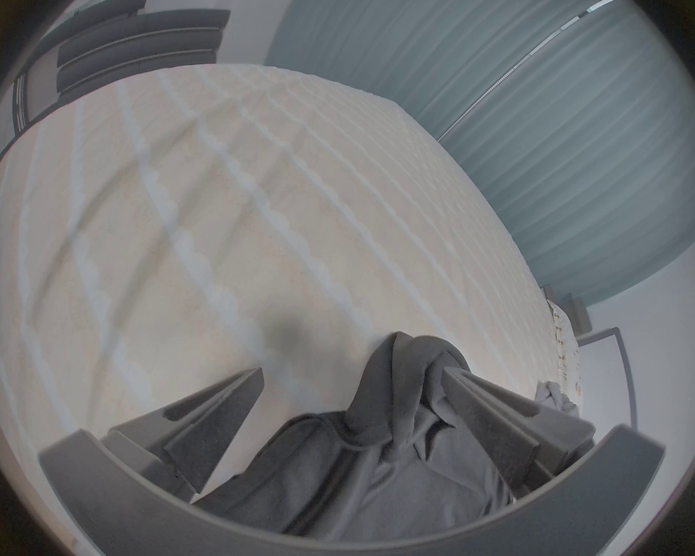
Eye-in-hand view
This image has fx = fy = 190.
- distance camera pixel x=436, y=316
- It's roughly 21.3 cm from the lens.
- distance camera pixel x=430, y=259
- It's roughly 25.6 cm from the lens.
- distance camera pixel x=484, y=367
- It's roughly 22.8 cm from the lens.
